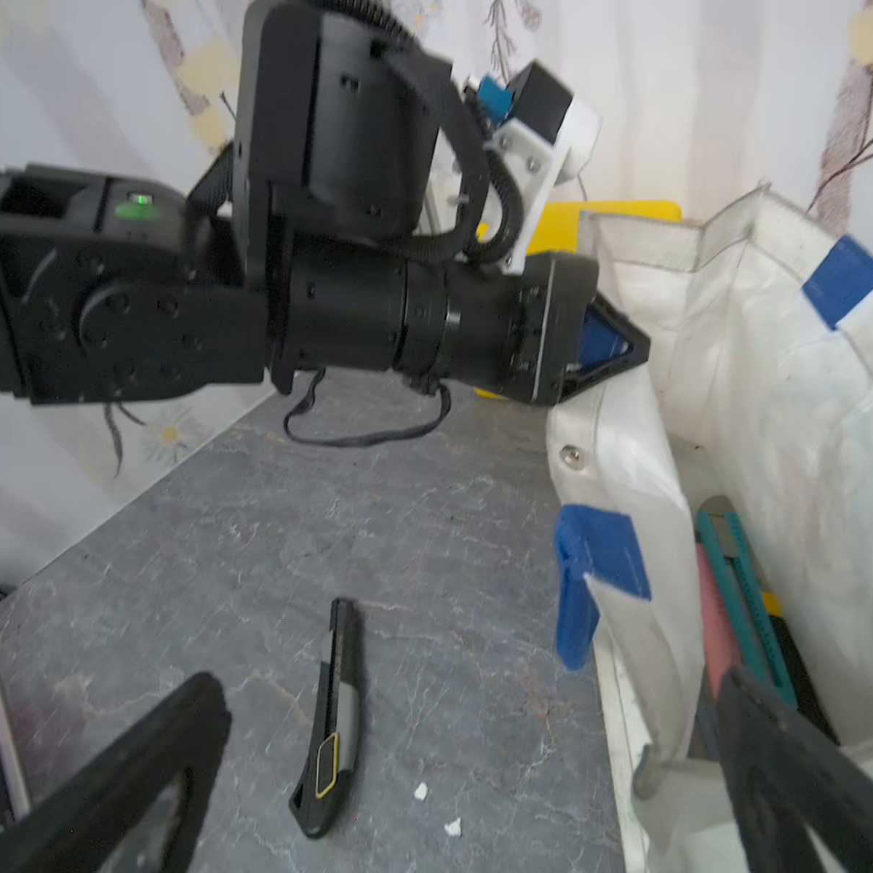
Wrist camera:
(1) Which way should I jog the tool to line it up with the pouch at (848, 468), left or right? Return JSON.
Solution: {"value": "right"}
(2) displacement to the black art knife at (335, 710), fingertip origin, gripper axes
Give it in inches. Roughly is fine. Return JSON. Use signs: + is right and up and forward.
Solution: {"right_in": -4, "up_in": -10, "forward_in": 7}
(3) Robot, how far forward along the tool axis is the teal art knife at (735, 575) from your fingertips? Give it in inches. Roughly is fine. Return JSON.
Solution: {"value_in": 8}
